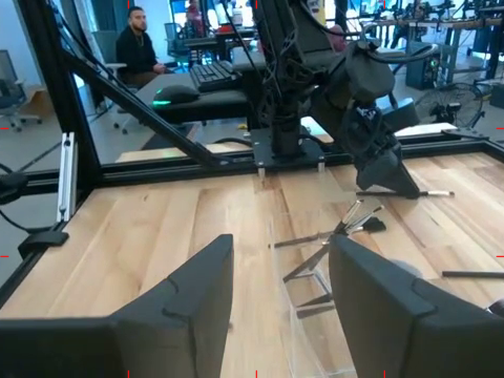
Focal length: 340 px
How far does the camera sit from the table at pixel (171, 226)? 0.482 metres
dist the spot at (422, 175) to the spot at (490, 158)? 0.147 metres
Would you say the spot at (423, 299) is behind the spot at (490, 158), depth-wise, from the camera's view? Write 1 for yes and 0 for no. 0
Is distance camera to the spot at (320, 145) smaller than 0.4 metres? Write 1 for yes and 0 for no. 0
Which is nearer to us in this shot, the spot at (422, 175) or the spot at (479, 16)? the spot at (422, 175)
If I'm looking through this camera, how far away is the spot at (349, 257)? 0.089 metres
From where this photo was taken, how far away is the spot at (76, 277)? 0.399 metres
